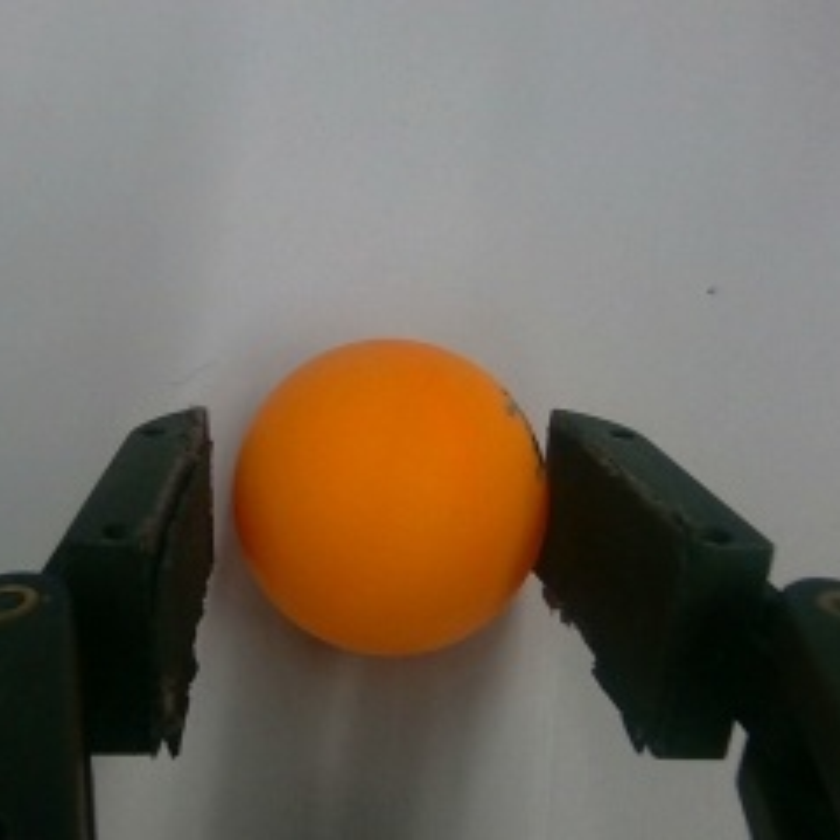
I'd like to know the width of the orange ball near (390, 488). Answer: 3.4cm.
